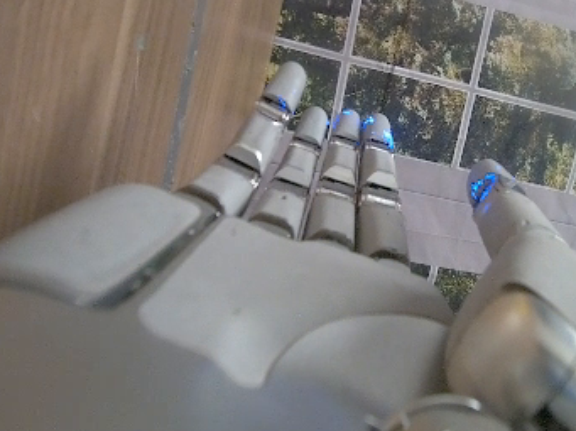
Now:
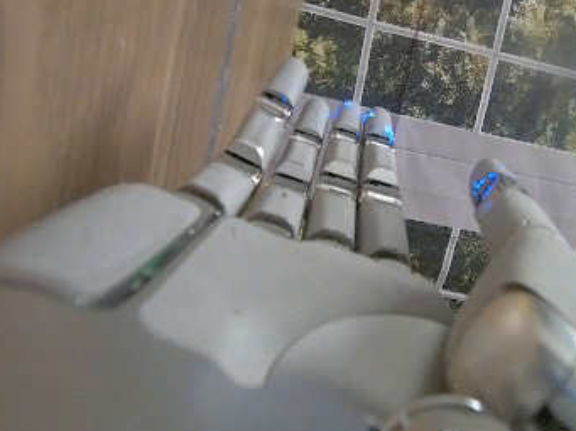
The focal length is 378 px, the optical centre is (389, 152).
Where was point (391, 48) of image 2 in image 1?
[366, 82]
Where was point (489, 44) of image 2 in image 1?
[466, 80]
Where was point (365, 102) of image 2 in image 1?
hidden
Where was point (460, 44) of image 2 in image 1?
[437, 80]
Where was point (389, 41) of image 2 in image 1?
[365, 76]
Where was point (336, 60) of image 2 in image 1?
[311, 94]
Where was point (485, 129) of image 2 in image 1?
[463, 164]
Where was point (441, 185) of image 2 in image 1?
[420, 221]
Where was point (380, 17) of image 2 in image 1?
[356, 52]
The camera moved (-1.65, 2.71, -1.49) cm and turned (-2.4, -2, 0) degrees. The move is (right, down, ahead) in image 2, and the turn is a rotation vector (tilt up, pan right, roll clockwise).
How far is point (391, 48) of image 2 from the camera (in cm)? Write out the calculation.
Same point in image 1: (366, 82)
Lens distortion: small, but non-square pixels can throw off triangulation
Depth ≈ 57.5 cm
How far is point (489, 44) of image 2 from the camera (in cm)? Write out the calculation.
Same point in image 1: (466, 80)
Lens distortion: small, but non-square pixels can throw off triangulation
Depth ≈ 58.4 cm
